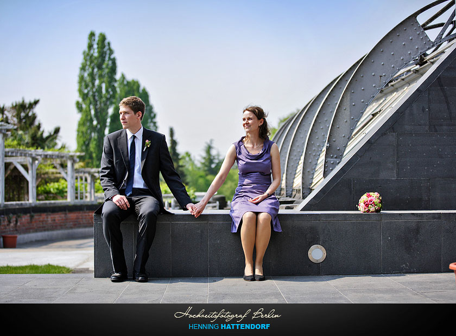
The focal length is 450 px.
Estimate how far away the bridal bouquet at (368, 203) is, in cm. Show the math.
Edges: (358, 202), (382, 202)
Actual size ≈ 27.2 cm
Apparent size = 382 − 358 = 24 px
Distance from the camera = focal length × actual size / apparent size = 450 × 27.2 / 24 = 510.0 cm
